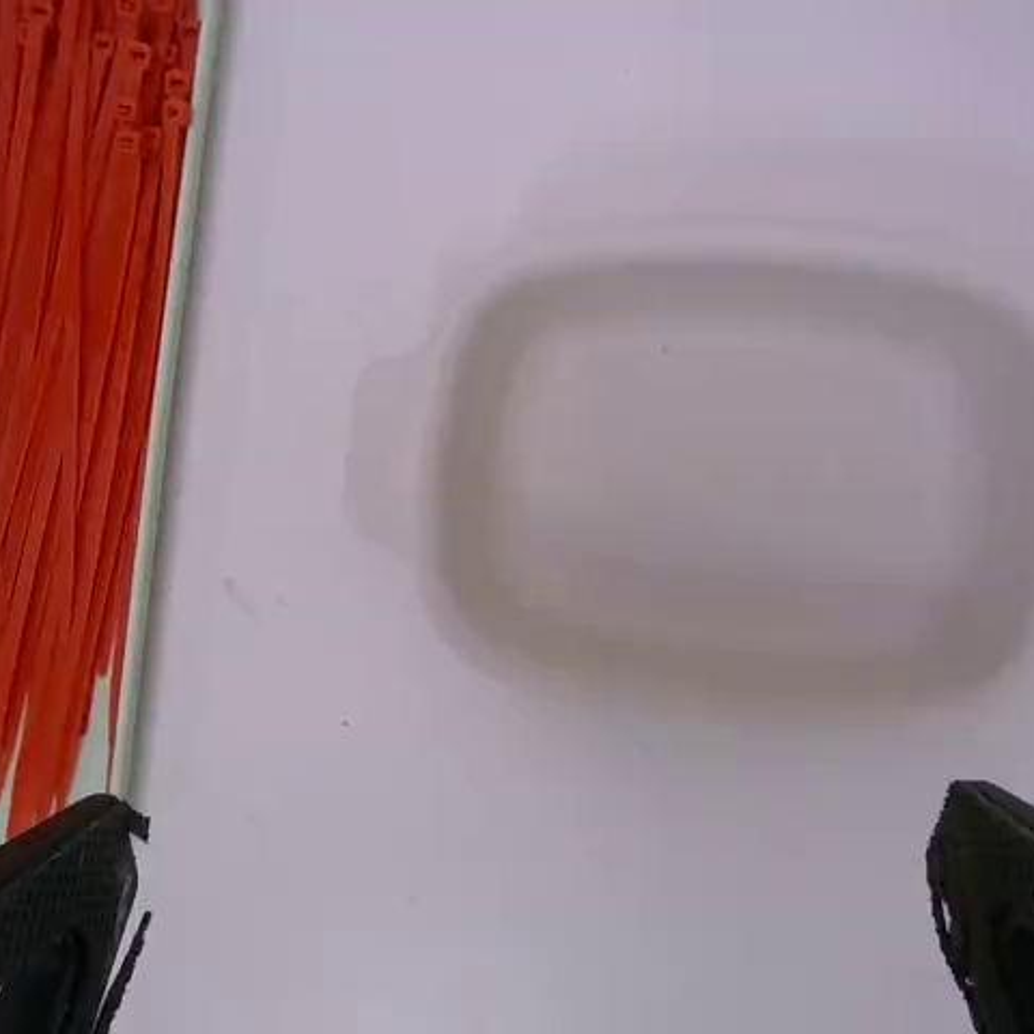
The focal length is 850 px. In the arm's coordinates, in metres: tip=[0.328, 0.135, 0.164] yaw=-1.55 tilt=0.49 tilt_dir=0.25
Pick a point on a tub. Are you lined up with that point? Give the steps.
Tub: at (735, 462)
Spot straight below the gripper: (611, 641)
Error right in the picture ≈ 0.043 m
Error up in the picture ≈ 0.060 m
Picture right, in the arm's axes = (cos(yaw), sin(yaw)) = (cos(-1.55), sin(-1.55)) = (0.021, -1.000)
Picture up, in the arm's axes = (-sin(yaw), cos(yaw)) = (1.000, 0.021)
Move = error right * picture right + error up * picture up = 0.043 * (0.021, -1.000) + 0.060 * (1.000, 0.021) = (0.061, -0.042) m
New position = tip + move = (0.328, 0.135) + (0.061, -0.042) = (0.389, 0.093) m
Distance to move = sqrt(0.061^2 + (-0.042)^2) = 0.074 m
Lined up (within 0.02 m)? 0.074 >= 0.02, so no
